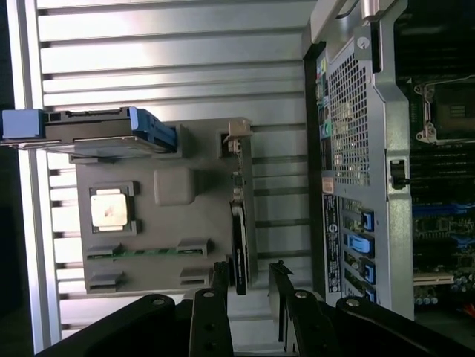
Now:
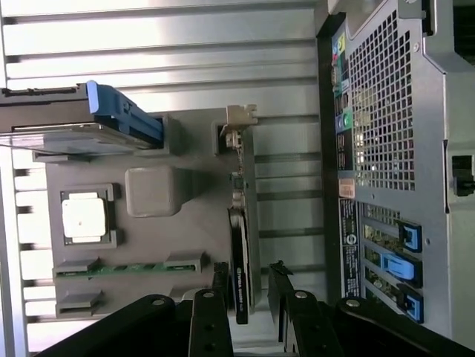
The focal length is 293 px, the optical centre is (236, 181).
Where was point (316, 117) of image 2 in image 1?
[303, 125]
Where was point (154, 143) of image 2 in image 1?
[169, 148]
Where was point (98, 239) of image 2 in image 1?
[121, 228]
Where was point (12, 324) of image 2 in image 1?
[47, 300]
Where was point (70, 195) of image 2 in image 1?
[98, 191]
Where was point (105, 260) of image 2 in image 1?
[126, 246]
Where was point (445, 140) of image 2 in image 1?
[385, 149]
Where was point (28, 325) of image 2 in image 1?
[60, 301]
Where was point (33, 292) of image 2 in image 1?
[65, 273]
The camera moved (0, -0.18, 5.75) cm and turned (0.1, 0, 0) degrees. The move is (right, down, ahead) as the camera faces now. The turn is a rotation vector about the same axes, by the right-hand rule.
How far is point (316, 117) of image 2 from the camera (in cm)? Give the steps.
Same point in image 1: (303, 125)
Lens distortion: small
With the camera's turn undone = (303, 125) rotated by (-0.1, 0, 0) degrees = (303, 126)
Disparity in x = 303 - 316 = -13 px
Pixels from centre = 303 - 236 = 67 px
Depth = (focal length * move right - pixels from centre * move ahead) / disparity = (293 * 0 - 67 * 5.75) / (-13) = (0 - 385.25) / (-13) = -385.25 / (-13) = 29.6 cm
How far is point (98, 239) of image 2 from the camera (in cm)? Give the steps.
Same point in image 1: (121, 228)
Lens distortion: small
With the camera's turn undone = (121, 228) rotated by (-0.1, 0, 0) degrees = (121, 229)
Disparity in x = 121 - 98 = 23 px
Pixels from centre = 121 - 236 = -115 px
Depth = (focal length * move right - pixels from centre * move ahead) / disparity = (293 * 0 - (-115) * 5.75) / 23 = (0 - (-661.25)) / 23 = 661.25 / 23 = 28.8 cm
